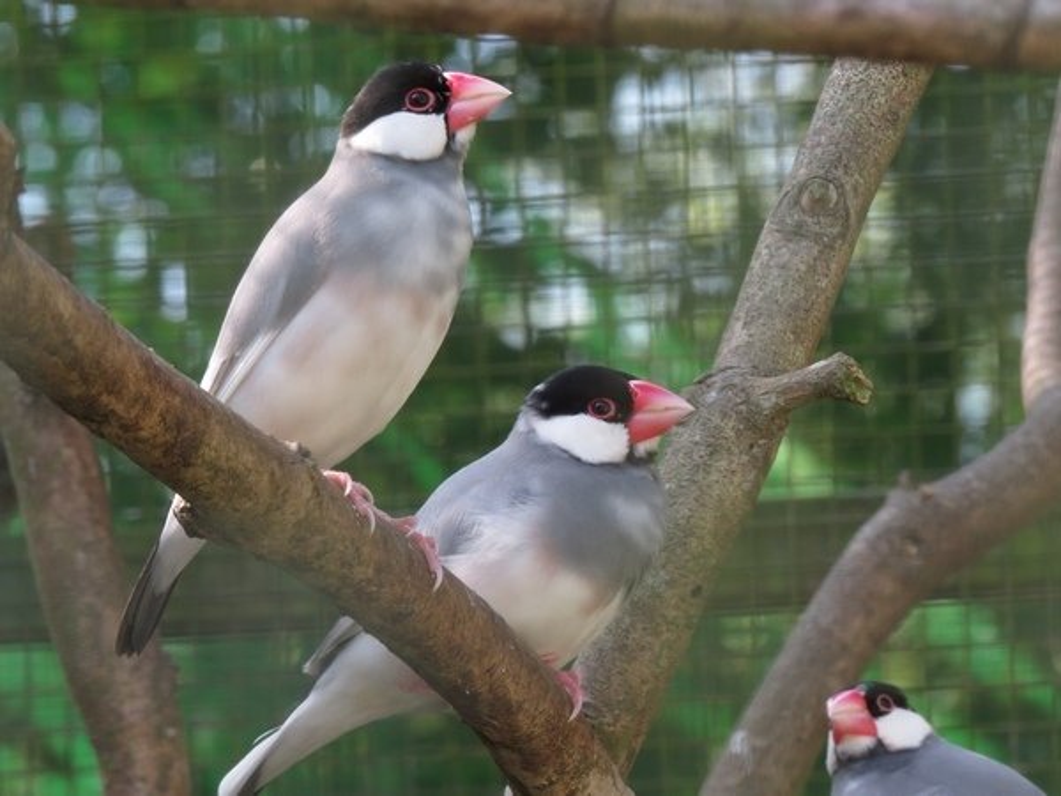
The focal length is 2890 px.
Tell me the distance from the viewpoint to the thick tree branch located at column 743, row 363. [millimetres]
In this image, the depth of the thick tree branch located at column 743, row 363 is roughly 689 mm.
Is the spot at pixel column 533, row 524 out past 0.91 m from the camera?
no
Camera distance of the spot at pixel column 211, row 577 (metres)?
The estimated depth of the spot at pixel column 211, row 577 from the camera is 0.836 m.
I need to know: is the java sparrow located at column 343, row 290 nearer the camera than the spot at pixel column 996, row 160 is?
yes
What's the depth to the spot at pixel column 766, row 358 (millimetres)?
The spot at pixel column 766, row 358 has a depth from the camera of 691 mm.
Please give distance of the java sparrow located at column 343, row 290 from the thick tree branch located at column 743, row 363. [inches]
Straight-line distance, the java sparrow located at column 343, row 290 to the thick tree branch located at column 743, row 363: 4.4 in.
